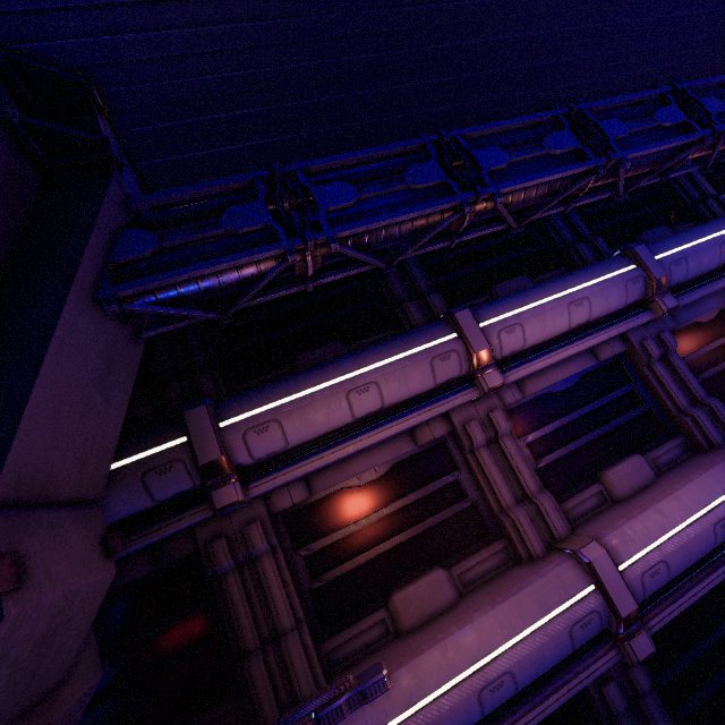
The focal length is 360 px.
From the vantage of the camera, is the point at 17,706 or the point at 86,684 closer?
the point at 17,706

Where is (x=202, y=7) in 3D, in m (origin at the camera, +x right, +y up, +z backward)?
(-1.81, 4.01, -4.09)

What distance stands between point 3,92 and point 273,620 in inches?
294

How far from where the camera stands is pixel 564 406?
27.0ft

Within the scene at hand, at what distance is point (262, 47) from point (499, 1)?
3.66 metres

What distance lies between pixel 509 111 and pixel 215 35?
234 inches

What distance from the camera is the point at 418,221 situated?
5.18 metres

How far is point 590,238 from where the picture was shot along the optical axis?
9.41 m

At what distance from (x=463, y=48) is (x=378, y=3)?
5.96 feet

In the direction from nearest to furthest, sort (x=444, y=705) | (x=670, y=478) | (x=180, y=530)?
(x=444, y=705), (x=180, y=530), (x=670, y=478)

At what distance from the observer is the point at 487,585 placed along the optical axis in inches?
251

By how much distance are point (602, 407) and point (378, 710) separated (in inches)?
289

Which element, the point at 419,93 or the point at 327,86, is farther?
the point at 419,93

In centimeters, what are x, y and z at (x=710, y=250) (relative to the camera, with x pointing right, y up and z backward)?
(846, 271, -880)

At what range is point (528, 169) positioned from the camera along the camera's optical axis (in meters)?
5.65

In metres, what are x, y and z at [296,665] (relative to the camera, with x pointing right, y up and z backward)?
(-0.99, -4.55, -5.44)

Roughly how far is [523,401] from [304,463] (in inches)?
197

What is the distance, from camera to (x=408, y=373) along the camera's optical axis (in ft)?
21.6

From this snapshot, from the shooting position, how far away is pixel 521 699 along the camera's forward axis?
18.1 ft

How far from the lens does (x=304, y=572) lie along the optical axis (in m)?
6.30

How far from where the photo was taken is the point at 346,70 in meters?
5.40

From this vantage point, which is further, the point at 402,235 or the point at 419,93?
the point at 419,93

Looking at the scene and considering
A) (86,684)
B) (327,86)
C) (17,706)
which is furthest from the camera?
(327,86)
